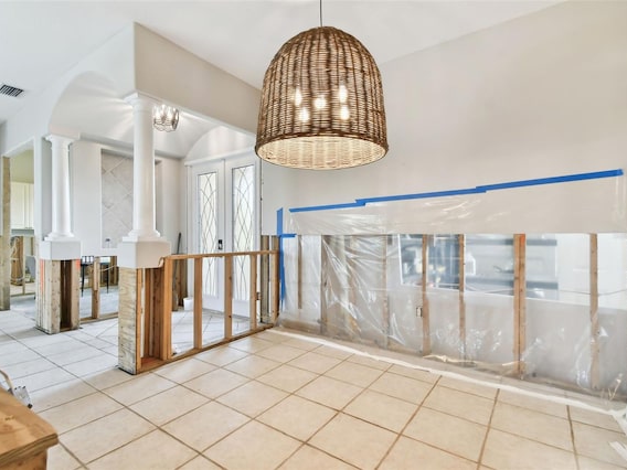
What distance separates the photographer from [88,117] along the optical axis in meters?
3.93

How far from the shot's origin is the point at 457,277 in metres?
3.02

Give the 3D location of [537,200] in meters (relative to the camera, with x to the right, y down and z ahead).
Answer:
(1.76, -0.27, 2.63)

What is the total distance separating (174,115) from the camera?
11.7 ft

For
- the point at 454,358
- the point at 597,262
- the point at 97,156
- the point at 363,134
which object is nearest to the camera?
the point at 363,134

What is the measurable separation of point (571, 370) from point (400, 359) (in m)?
1.28

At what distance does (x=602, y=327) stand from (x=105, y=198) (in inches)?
231

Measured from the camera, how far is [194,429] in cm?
194

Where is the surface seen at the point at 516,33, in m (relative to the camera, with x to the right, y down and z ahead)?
(1.66, -1.66, 2.74)

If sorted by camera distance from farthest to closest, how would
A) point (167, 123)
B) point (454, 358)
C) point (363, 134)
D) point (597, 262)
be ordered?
point (167, 123) > point (454, 358) > point (597, 262) > point (363, 134)

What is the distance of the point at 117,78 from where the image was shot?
274 centimetres

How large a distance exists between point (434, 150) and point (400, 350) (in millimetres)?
1974

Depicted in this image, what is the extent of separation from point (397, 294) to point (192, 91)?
9.38ft

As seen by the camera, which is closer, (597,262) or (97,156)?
(597,262)

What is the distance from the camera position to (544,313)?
2.66m

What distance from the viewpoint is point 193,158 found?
519 centimetres

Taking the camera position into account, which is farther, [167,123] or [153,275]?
[167,123]

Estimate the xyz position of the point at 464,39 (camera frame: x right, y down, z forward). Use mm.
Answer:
(1354, -1768, 2981)

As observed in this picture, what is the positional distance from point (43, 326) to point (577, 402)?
5390mm

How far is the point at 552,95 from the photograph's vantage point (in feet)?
8.55

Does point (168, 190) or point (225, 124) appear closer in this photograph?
point (225, 124)

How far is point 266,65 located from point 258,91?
59 cm

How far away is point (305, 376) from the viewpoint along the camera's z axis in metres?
2.70
